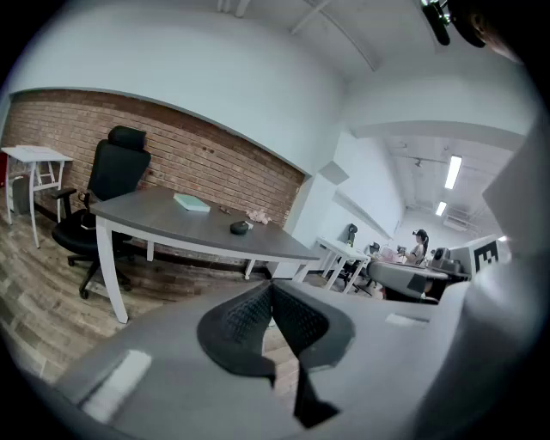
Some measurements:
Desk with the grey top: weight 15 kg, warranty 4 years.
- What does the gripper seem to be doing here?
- The gripper seems to be moving about an office, with nothing clearly held in its jaws.
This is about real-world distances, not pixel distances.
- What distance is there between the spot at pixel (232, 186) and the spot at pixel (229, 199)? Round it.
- 0.14 metres.
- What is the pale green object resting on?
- The pale green object is on top of the grey desk with white legs.
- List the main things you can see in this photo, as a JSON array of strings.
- ["office chair", "desk", "pale green box-like object", "small dark round object", "brick wall", "wood-look floor", "white side table", "ceiling lights", "person", "black gripper fingers"]
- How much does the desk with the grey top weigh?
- The desk with the grey top weighs 15 kg.
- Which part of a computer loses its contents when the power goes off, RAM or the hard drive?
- RAM
